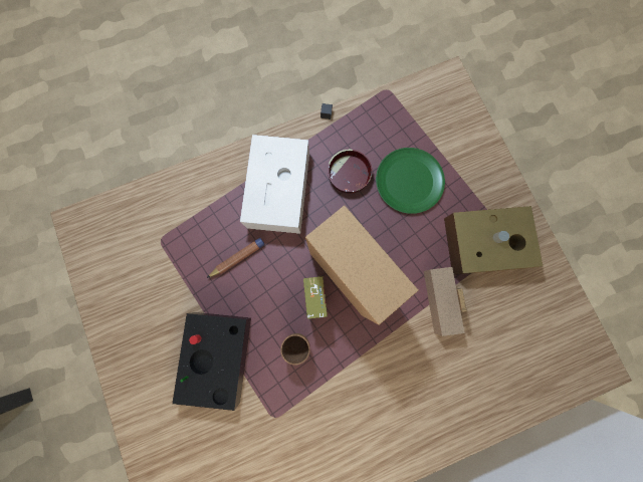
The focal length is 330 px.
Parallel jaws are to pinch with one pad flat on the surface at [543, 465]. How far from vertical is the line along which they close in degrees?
90°

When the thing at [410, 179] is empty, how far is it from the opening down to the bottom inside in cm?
0.8 centimeters

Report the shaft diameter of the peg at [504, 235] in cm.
2.0 centimeters

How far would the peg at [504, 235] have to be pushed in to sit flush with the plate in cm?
2.2 centimeters

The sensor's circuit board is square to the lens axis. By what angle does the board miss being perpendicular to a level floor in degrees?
81°

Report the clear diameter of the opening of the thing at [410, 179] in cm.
14.4 centimeters

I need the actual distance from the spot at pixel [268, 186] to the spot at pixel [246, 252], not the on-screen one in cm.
14.3 centimeters

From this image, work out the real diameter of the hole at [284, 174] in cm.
2.8 centimeters

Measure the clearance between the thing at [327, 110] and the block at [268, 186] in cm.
8.8 centimeters

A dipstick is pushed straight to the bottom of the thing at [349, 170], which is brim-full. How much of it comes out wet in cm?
2.1 centimeters

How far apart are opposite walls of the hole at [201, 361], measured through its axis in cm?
4.5 centimeters

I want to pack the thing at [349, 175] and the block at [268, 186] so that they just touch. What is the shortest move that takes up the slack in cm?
4.4 centimeters

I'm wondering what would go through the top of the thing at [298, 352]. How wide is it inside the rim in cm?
4.9 centimeters

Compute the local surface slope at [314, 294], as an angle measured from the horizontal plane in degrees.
0°

